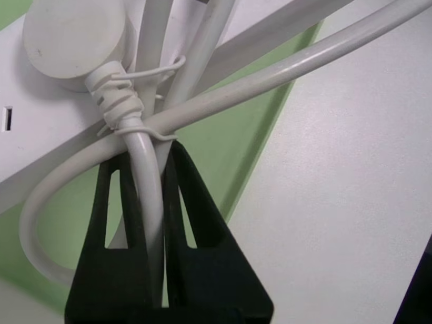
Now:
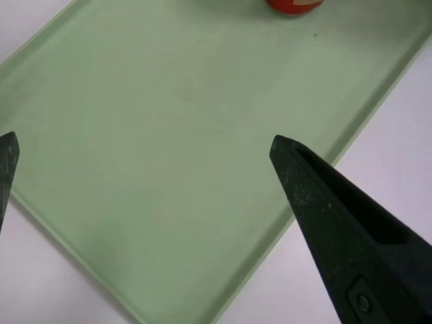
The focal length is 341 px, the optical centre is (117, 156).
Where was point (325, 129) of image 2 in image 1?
[255, 112]
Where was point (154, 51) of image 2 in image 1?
hidden
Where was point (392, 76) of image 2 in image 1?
[314, 38]
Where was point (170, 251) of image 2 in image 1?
hidden
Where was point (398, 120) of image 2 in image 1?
[324, 85]
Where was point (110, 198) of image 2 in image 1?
[61, 232]
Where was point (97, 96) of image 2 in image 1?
hidden
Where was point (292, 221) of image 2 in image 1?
[236, 214]
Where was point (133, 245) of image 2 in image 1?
hidden
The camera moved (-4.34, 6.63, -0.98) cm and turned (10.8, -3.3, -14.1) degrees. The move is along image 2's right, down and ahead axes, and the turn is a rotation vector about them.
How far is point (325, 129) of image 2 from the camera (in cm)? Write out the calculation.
Same point in image 1: (255, 112)
Lens distortion: small
Without the rotation = (255, 112) rotated by (-10.8, 3.3, 14.1) degrees = (278, 214)
Shift in y = 214 - 129 = 85 px
Pixels from centre = 214 - 156 = 58 px
Depth = (focal length * move down - pixels from centre * move ahead) / shift = (341 * 6.63 - 58 * (-0.98)) / 85 = (2260.83 - (-56.84)) / 85 = 2317.67 / 85 = 27.3 cm
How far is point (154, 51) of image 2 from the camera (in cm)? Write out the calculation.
Same point in image 1: hidden, so can't triangulate
Estimated depth ≈ 31.1 cm
